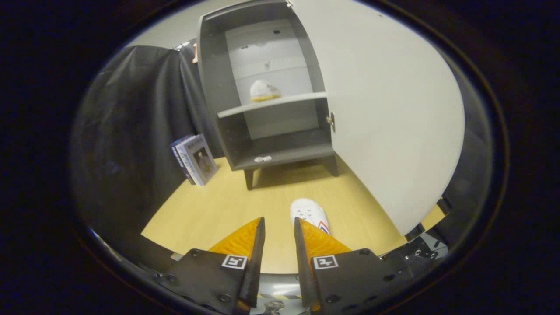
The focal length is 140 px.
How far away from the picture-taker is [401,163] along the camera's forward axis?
146mm

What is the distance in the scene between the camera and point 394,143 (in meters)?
0.154

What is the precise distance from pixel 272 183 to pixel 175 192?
543 mm

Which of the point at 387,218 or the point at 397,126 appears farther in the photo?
the point at 387,218

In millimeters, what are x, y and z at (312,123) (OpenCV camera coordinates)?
(140, -222, 666)

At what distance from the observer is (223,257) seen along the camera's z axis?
6.2 centimetres

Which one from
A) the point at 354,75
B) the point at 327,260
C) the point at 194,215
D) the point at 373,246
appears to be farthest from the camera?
the point at 194,215

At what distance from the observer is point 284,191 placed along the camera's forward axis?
499mm

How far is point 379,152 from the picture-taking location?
0.198 m

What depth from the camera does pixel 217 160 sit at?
2.814 ft

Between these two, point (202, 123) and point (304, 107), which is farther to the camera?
point (202, 123)

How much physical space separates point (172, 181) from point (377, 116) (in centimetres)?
97.3

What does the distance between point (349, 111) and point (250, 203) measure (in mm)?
431

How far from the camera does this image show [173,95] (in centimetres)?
64.1

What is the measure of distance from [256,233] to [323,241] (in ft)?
0.183

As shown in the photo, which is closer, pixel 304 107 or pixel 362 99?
pixel 362 99

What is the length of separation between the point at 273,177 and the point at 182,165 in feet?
1.456

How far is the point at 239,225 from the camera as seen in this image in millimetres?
381

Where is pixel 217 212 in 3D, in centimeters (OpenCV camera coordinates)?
(-23.6, 20.0, 44.3)

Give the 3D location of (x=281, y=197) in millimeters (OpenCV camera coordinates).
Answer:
(-9, 134, 471)

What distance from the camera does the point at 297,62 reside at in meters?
0.497

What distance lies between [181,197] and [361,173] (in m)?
0.729

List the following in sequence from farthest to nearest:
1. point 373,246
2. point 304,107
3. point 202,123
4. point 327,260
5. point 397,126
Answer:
point 202,123, point 304,107, point 373,246, point 397,126, point 327,260
